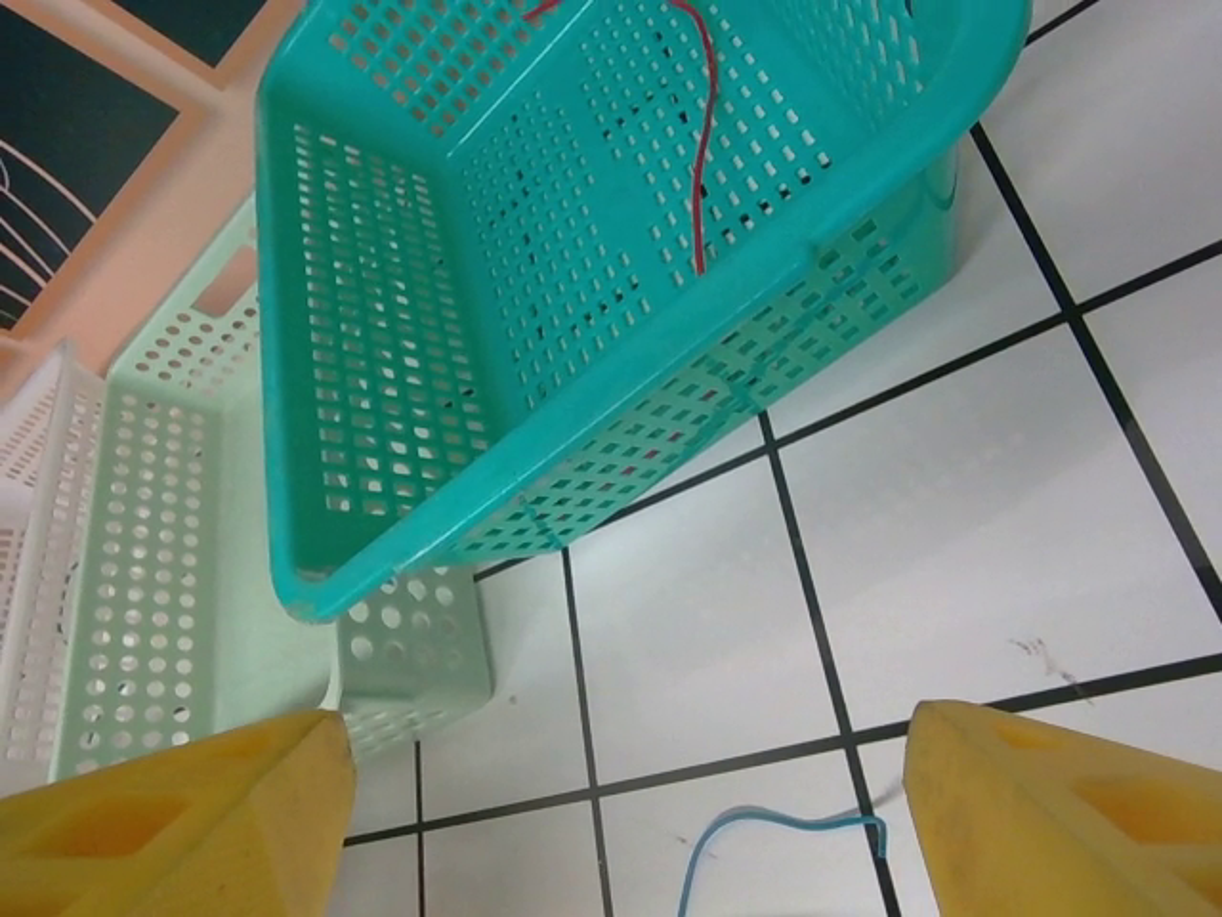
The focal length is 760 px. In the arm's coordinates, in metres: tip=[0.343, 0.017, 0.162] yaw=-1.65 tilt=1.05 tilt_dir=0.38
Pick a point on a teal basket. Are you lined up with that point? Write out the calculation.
Teal basket: at (499, 342)
Where the gripper would land if it went straight down: (973, 775)
Gap right in the picture ≈ -0.181 m
Gap up in the picture ≈ 0.208 m
Picture right, in the arm's axes = (cos(yaw), sin(yaw)) = (cos(-1.65), sin(-1.65)) = (-0.079, -0.997)
Picture up, in the arm's axes = (-sin(yaw), cos(yaw)) = (0.997, -0.079)
Move = gap right * picture right + gap up * picture up = -0.181 * (-0.079, -0.997) + 0.208 * (0.997, -0.079) = (0.222, 0.164) m
New position = tip + move = (0.343, 0.017) + (0.222, 0.164) = (0.565, 0.181) m
Distance to move = sqrt(0.222^2 + 0.164^2) = 0.276 m
Lined up (within 0.02 m)? 0.276 >= 0.02, so no
